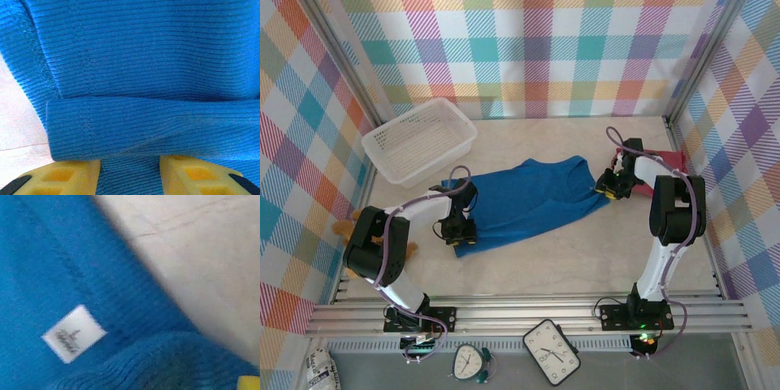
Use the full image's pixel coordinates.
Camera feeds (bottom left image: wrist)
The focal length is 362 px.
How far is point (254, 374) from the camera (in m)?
0.097
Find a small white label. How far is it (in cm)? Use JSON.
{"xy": [73, 333], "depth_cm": 11.7}
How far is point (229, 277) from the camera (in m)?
0.093
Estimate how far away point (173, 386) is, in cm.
8.9
